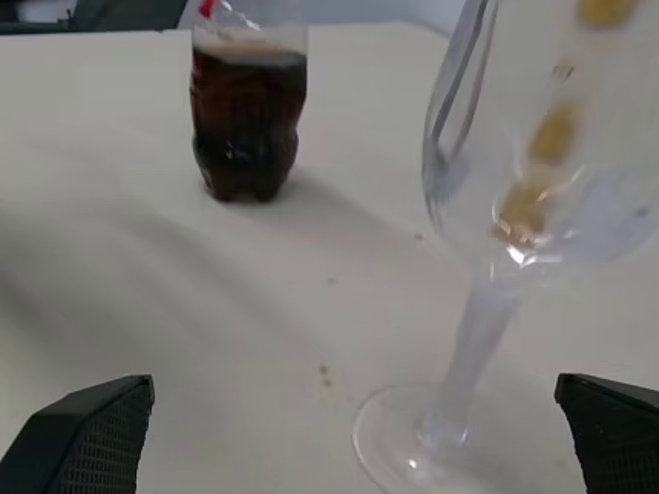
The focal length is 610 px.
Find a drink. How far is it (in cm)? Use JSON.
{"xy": [245, 89], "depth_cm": 33.1}
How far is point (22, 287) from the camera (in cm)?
27.8
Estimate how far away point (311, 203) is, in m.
0.378
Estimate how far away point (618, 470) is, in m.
0.085
